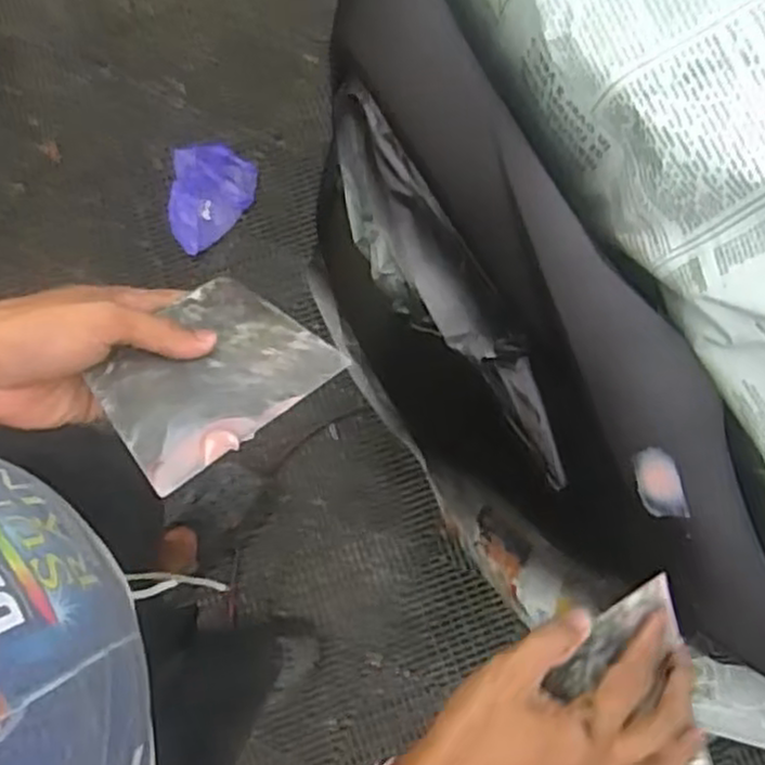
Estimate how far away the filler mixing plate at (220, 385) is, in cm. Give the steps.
Edges: (149, 483), (334, 346)
Actual size: about 13.5 cm
Size in the image = sqrt((334 - 149)^2 + (483 - 346)^2) = 230 px
Focal length: about 790 px
Depth = focal length * actual size / size in the image = 790 * 13.5 / 230 = 46.4 cm
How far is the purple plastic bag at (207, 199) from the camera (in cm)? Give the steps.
Edges: (196, 144), (196, 256)
Actual size: about 21.5 cm
Size in the image = 256 - 144 = 112 px
Depth = focal length * actual size / size in the image = 790 * 21.5 / 112 = 151.7 cm
